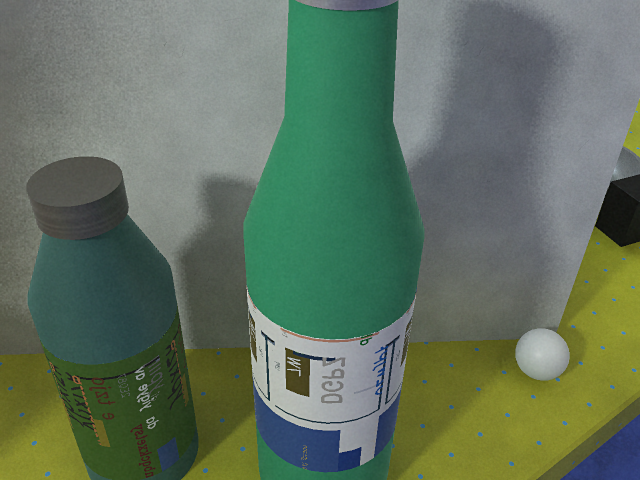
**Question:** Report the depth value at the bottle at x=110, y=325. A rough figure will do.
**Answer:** 22 cm

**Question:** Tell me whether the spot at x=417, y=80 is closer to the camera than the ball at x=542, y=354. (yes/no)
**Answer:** yes

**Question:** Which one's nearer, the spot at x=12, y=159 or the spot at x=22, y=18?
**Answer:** the spot at x=22, y=18

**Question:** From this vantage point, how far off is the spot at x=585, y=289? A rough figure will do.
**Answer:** 40 cm

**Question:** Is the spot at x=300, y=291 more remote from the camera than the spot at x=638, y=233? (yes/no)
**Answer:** no

